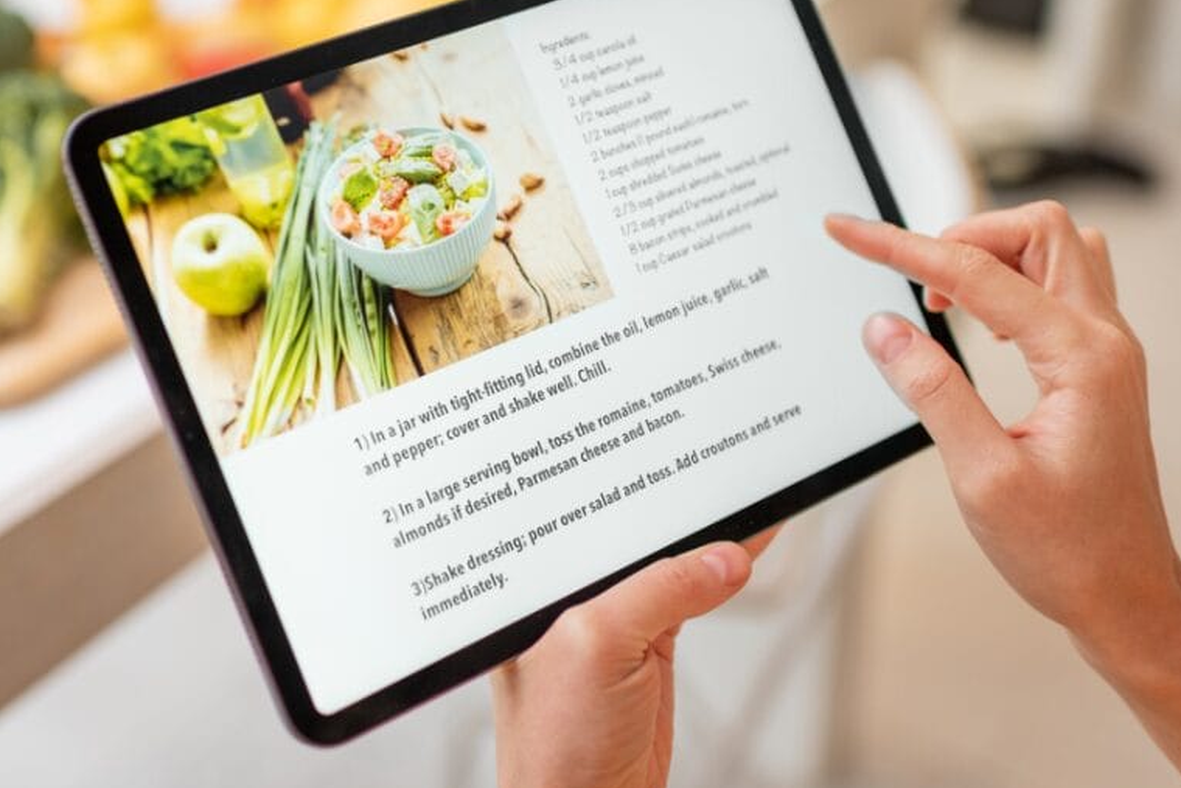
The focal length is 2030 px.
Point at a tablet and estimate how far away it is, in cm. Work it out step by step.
Location: (502, 303)
Opposite edges: (191, 477), (850, 111)
Size in the image = √((850 − 191)² + (477 − 111)²) = 754 px
Physical size ≈ 24.0 cm
Depth = focal length × physical size ÷ size in the image = 2030 × 24.0 ÷ 754 = 64.6 cm
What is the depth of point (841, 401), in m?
0.683
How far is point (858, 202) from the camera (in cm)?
69.6
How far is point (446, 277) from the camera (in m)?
0.642
